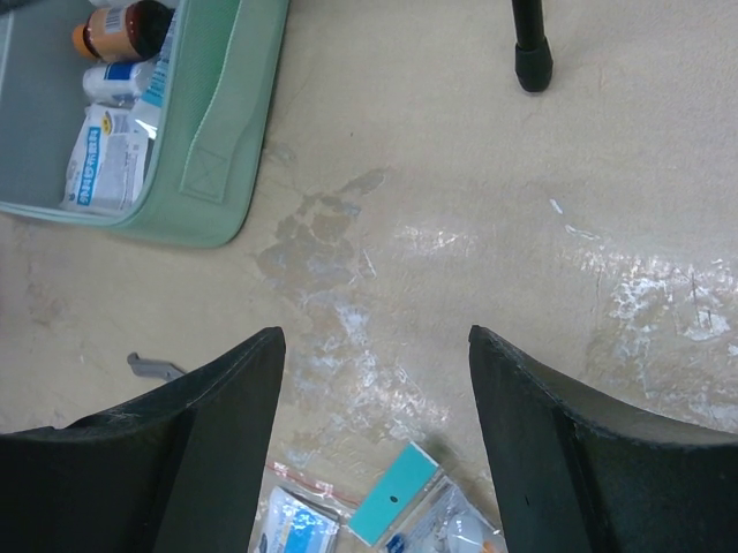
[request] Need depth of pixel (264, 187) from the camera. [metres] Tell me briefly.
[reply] 0.331m or so.
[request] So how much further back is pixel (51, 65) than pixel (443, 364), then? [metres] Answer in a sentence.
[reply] It's 0.133m farther away.
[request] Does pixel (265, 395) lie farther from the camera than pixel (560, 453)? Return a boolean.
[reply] True
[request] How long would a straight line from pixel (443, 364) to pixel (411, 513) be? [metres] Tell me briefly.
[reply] roughly 0.086m
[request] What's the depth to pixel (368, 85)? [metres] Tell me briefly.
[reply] Somewhere near 0.296m.
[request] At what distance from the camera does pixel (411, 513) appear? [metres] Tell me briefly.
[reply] 0.256m from the camera.
